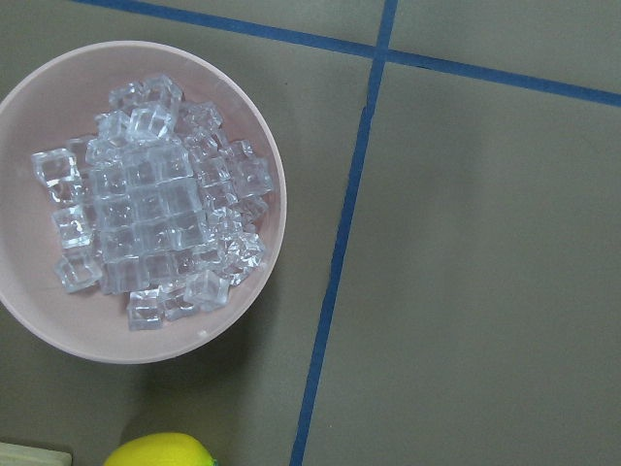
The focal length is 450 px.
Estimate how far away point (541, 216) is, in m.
0.368
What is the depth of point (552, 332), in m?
0.369
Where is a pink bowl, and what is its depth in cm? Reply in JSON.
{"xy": [50, 109], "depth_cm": 30.6}
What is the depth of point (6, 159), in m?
0.299
